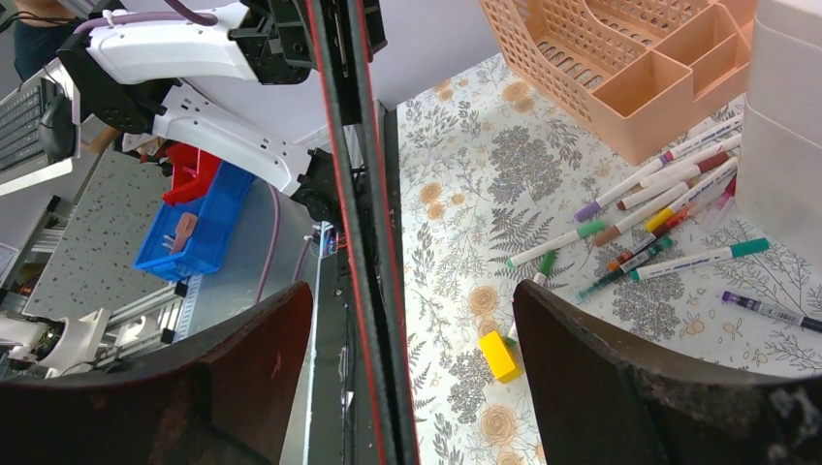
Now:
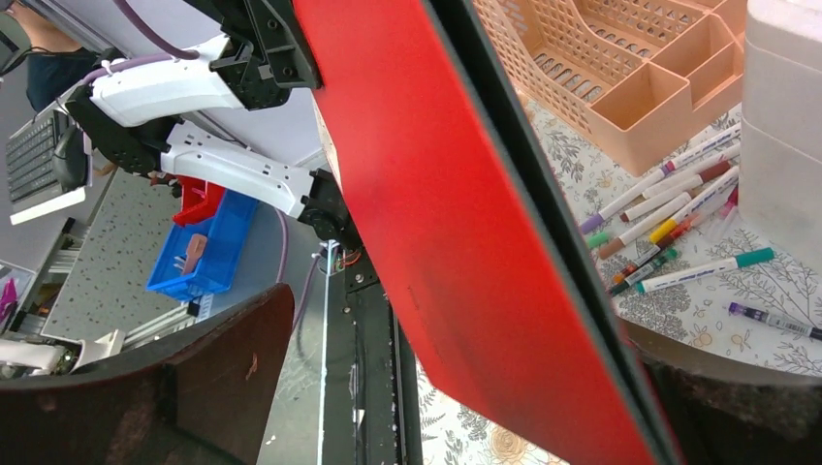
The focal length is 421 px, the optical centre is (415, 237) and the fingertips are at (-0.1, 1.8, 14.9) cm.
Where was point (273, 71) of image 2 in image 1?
[283, 46]
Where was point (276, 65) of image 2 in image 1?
[287, 40]
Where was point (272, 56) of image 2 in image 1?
[283, 31]
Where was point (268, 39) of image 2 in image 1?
[279, 12]
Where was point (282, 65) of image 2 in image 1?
[293, 41]
